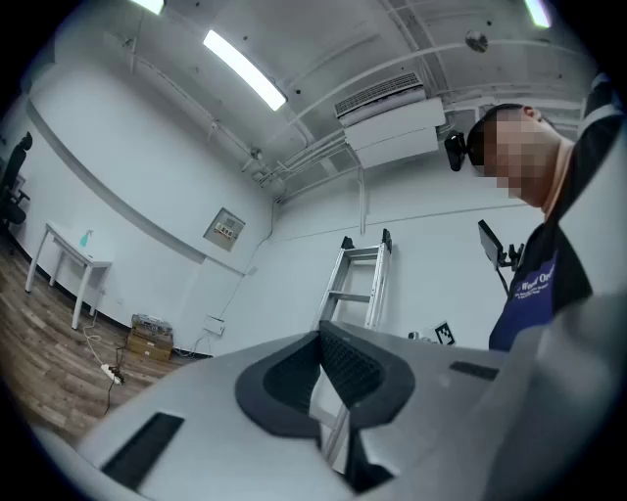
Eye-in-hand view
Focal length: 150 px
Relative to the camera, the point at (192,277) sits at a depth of 1.70 metres.
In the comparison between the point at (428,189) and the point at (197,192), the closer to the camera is the point at (428,189).
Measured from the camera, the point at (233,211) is 2.12 metres away.
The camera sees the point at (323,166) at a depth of 2.02 metres.
